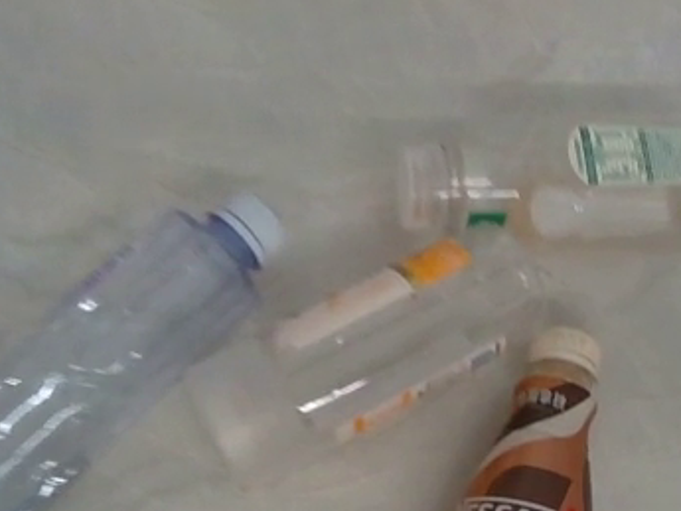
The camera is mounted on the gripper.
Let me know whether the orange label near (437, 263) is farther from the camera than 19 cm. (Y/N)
Y

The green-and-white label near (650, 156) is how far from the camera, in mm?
Around 347 mm.

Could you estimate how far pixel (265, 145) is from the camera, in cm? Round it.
That's 40 cm.

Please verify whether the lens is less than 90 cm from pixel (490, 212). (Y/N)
Y

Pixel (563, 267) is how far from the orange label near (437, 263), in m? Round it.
approx 0.10 m

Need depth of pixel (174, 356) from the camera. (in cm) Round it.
Approximately 34 cm.

